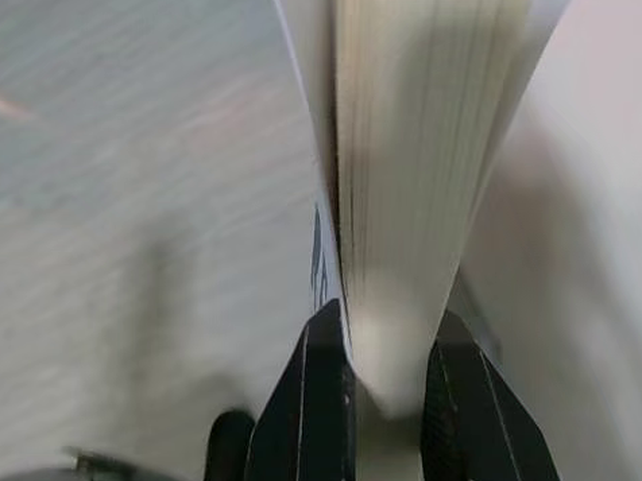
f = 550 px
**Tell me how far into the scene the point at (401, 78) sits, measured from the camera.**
About 0.062 m from the camera.

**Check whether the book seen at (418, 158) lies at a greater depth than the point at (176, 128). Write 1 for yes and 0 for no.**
0

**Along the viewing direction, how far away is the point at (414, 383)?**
That's 0.077 m.

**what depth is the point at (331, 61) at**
The point at (331, 61) sits about 0.066 m away.

